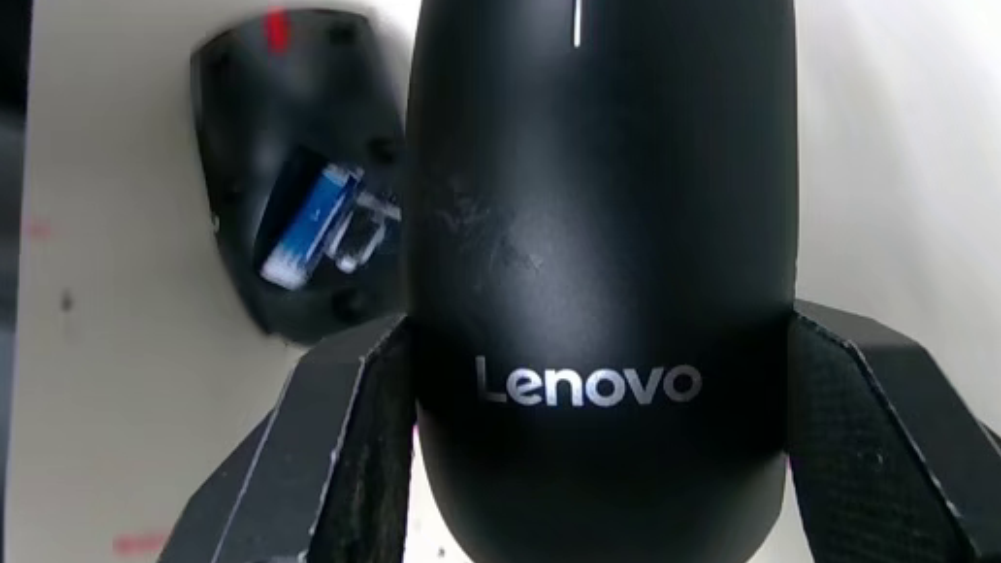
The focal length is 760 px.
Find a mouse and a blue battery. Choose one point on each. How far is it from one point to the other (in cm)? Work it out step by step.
Mouse: pixel (600, 237), depth ≈ 8.7 cm
Blue battery: pixel (297, 251), depth ≈ 19.3 cm
Offset across the image ≈ 6.5 cm
Depth offset = 19.3 − 8.7 = 10.6 cm
Straight-line distance = √(offset across the image² + depth offset²) = √(6.5² + 10.6²) = 12.4 cm
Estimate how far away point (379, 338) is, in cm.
8.6
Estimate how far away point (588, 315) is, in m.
0.086
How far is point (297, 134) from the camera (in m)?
0.196
